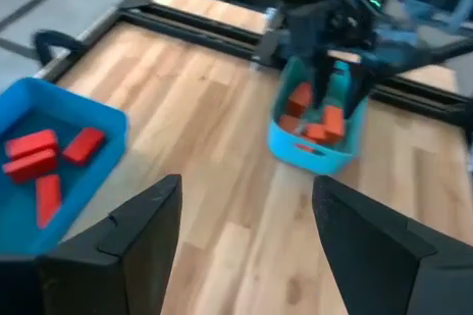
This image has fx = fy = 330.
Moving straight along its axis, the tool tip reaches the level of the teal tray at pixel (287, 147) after 14.2 in.
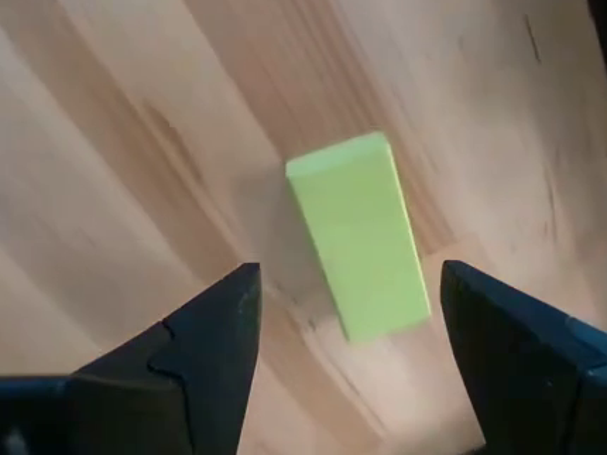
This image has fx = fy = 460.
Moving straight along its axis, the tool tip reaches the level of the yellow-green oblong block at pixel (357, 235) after 1.1 in.
